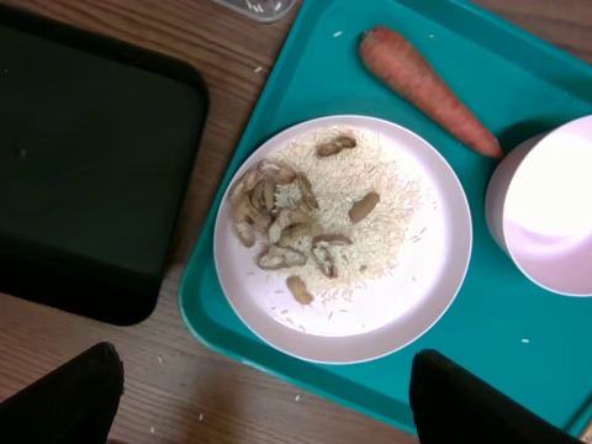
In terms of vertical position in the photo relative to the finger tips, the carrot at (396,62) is further up.
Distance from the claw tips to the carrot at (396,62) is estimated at 23 cm.
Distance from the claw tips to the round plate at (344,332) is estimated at 24 cm.
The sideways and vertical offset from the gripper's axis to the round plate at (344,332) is 6 cm to the right and 15 cm down.
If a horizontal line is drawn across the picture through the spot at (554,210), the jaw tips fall below it.
